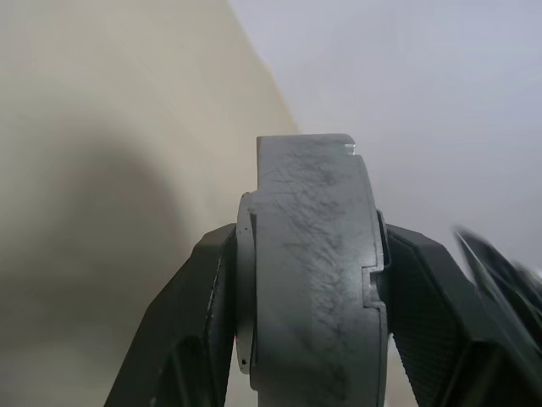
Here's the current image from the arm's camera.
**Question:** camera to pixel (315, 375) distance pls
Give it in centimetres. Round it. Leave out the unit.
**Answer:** 7

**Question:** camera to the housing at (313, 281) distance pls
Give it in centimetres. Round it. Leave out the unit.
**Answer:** 7

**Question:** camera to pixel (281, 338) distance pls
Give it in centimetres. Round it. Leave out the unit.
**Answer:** 7

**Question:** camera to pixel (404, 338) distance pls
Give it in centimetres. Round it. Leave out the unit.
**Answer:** 8

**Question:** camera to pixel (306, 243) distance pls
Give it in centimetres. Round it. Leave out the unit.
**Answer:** 8

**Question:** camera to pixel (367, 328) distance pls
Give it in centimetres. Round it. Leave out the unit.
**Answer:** 7

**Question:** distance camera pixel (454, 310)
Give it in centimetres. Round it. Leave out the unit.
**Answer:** 6

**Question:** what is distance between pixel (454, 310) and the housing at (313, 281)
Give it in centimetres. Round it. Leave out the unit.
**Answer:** 3

